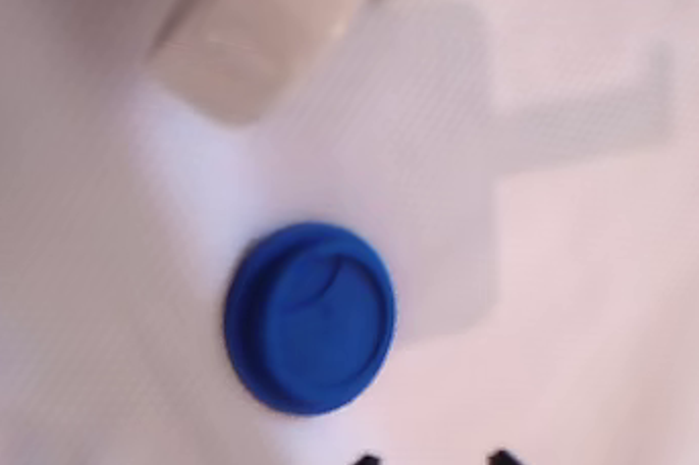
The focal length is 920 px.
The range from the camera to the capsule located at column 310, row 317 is 211 mm.
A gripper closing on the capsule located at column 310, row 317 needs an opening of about 40 mm.
